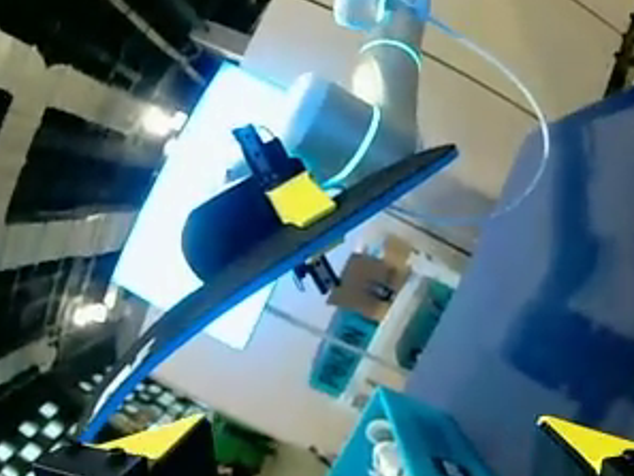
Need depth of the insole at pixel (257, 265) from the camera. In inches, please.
8.3 inches
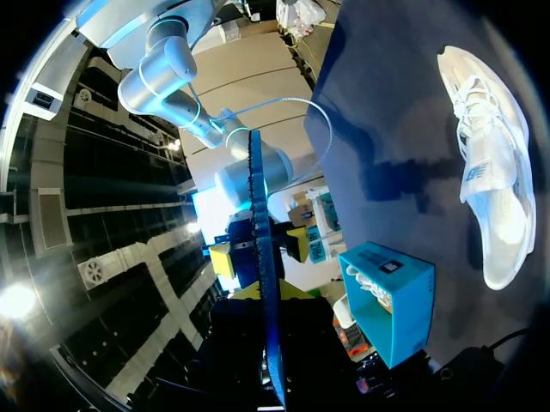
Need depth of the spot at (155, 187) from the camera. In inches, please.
193.6 inches
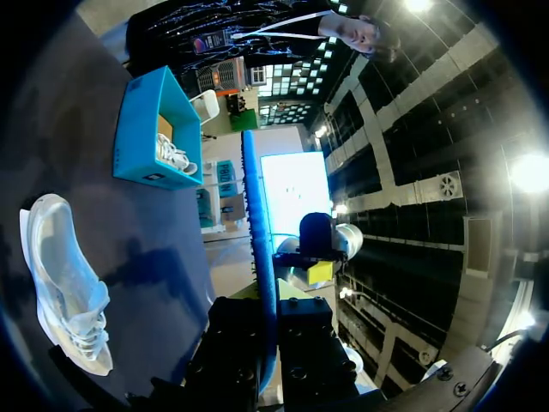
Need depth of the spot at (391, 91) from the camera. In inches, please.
129.1 inches
